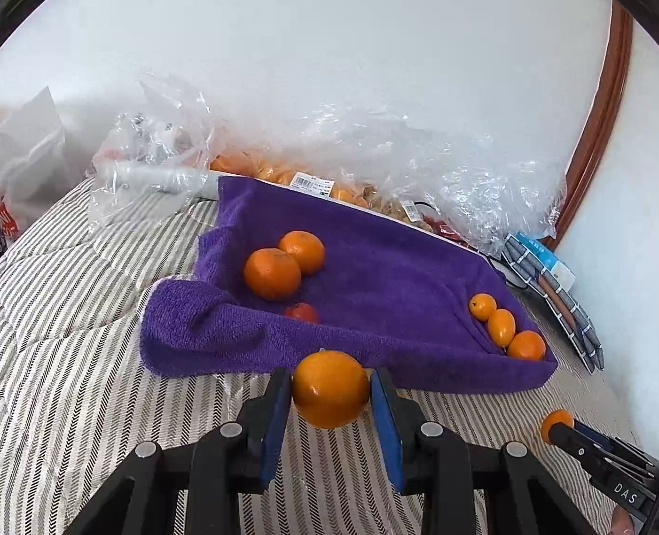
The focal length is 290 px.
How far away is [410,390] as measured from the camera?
183 mm

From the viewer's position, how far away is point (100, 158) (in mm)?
199

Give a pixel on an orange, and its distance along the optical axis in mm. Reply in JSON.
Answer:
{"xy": [329, 390], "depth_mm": 109}

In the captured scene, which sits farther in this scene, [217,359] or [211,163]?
[211,163]

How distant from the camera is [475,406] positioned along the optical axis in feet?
0.620

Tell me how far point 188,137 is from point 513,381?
1.271 feet

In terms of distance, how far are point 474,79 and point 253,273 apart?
21.40 inches

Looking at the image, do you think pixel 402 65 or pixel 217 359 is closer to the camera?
pixel 217 359

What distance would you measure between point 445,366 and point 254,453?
0.494 feet

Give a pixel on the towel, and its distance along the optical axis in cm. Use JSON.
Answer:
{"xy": [381, 276], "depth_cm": 28.8}

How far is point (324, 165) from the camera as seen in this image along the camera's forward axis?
41.8 cm

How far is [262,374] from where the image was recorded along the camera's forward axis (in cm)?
15.8

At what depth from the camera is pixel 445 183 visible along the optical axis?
0.449 metres

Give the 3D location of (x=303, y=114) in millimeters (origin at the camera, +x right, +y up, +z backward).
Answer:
(-39, 241, -407)

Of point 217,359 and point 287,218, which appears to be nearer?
point 217,359

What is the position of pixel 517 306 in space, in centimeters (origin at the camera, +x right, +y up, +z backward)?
(23.1, -4.1, -29.9)

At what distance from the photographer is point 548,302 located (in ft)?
1.250

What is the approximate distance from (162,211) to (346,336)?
23.3 centimetres

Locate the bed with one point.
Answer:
(51, 398)

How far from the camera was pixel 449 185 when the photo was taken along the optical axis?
44.7 cm
